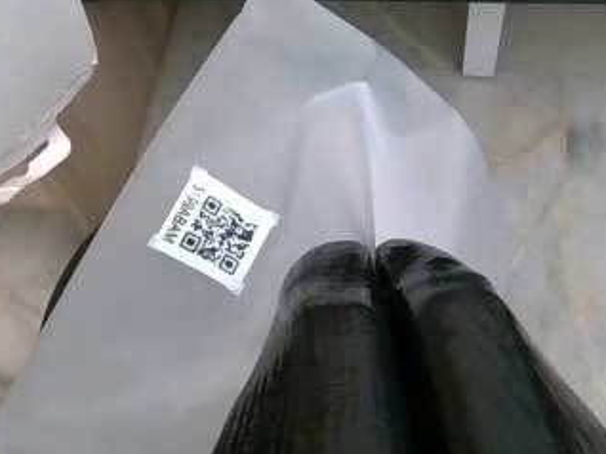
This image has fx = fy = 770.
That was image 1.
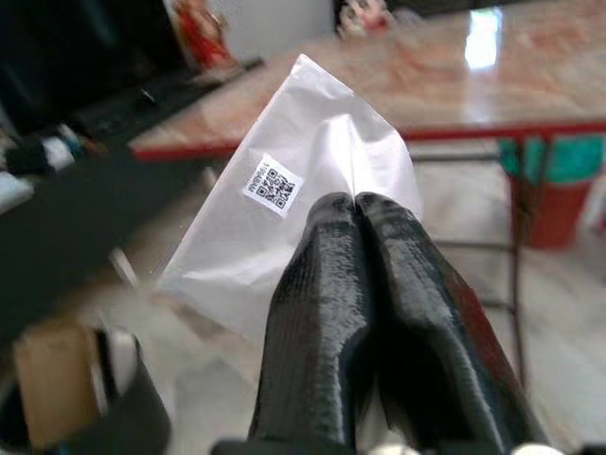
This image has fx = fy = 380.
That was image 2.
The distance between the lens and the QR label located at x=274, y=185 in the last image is eleven centimetres.
